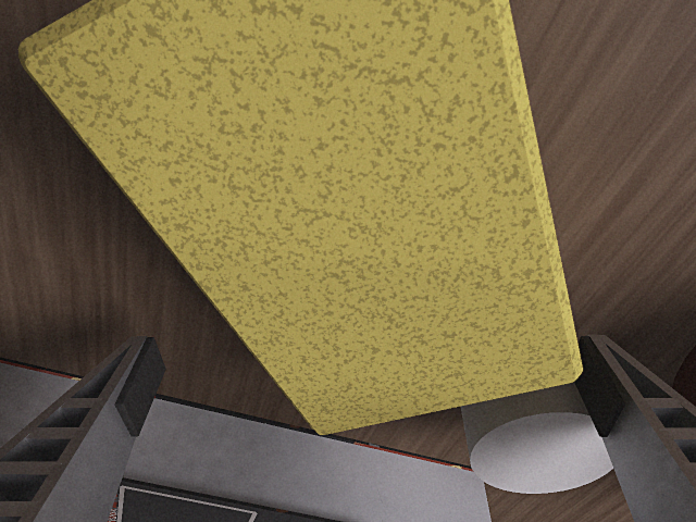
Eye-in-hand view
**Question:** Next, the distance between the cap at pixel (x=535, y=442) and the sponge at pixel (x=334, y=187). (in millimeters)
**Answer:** 93 millimeters

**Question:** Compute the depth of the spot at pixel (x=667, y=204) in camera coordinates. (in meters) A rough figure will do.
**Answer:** 0.11 meters

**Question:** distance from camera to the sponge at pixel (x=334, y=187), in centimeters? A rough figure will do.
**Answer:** 7 centimeters

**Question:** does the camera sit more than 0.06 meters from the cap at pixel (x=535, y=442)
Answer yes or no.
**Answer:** yes

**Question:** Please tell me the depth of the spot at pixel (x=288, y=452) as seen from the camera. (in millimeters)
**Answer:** 161 millimeters

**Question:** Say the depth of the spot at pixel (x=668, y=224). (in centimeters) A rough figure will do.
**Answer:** 11 centimeters

